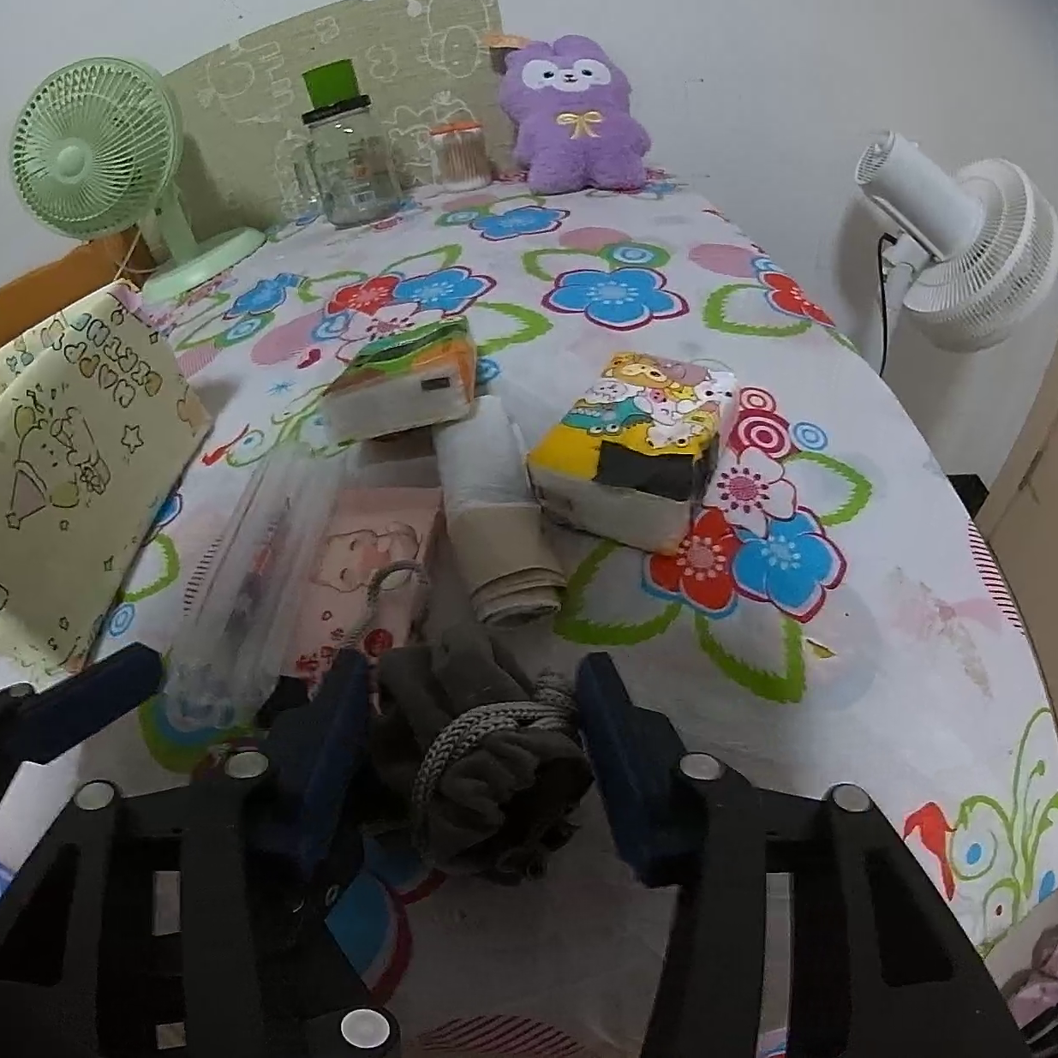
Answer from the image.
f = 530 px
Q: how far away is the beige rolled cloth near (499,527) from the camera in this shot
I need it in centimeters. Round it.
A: 15cm.
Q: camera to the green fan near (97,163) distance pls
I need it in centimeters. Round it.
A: 32cm.
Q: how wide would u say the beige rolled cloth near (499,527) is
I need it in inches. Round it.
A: 1in.
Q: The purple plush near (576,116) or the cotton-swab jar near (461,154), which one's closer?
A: The purple plush.
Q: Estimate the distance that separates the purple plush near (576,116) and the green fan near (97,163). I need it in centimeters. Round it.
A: 47cm.
